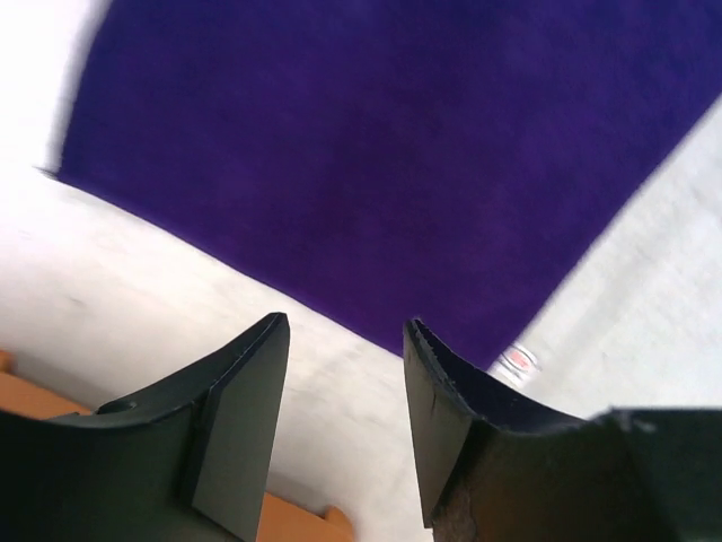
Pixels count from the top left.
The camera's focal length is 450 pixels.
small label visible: yes
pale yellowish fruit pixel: pale yellowish fruit not visible
